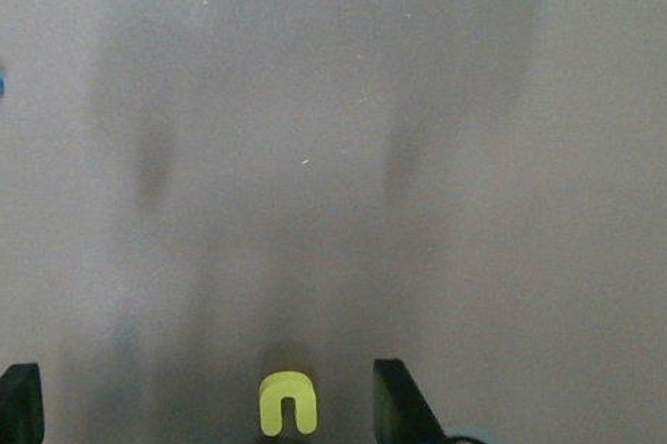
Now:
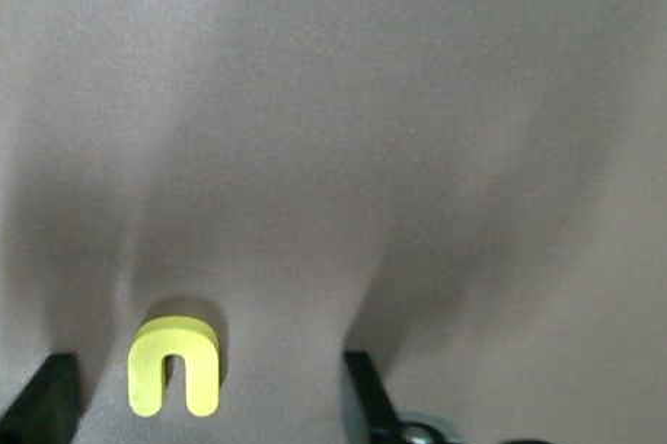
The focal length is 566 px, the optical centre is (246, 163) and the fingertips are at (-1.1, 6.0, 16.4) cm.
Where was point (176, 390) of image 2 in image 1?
[290, 419]
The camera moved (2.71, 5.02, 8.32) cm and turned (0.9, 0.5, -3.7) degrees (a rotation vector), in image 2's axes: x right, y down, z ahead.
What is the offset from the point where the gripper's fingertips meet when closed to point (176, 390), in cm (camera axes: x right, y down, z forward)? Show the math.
Match in image 1: (290, 419)
Lens distortion: small
With the camera's turn undone = (290, 419) rotated by (-0.9, -0.5, 3.7) degrees = (268, 432)
Shift in x = 268 - 176 = 92 px
Pixels from centre = 268 - 246 = 22 px
Depth = (focal length * move right - pixels from centre * move ahead) / shift = (566 * 2.71 - 22 * 8.32) / 92 = (1533.86 - 183.04) / 92 = 1350.82 / 92 = 14.7 cm
Right of the camera = (x - centre x) * depth / focal length = (176 - 246) * 14.7 / 566 = -1.8 cm
Down from the camera = (y - centre y) * depth / focal length = (390 - 163) * 14.7 / 566 = 5.9 cm
Offset = (right, down, depth) - fingertips = (-1.8, 5.9, 14.7) - (-1.1, 6.0, 16.4) = (-0.7, -0.1, -1.7) cm
Between the fingers? yes
